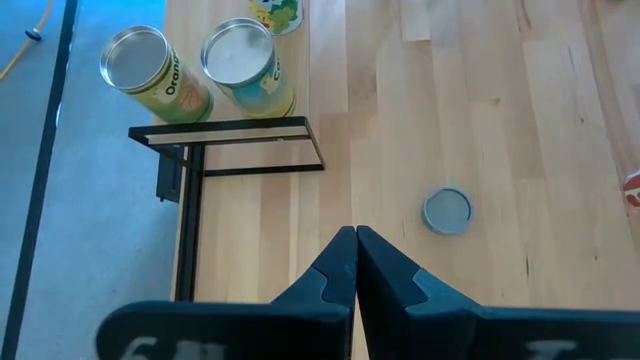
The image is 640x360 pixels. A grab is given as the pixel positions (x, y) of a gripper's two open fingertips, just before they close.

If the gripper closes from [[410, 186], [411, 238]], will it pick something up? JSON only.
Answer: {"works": false, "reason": "misses"}

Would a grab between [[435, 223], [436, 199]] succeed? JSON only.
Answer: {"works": false, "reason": "too_narrow"}

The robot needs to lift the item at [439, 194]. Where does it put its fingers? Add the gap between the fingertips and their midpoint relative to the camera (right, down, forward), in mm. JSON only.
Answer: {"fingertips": [[427, 188], [463, 238]], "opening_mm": 85, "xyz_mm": [175, 42, 464]}

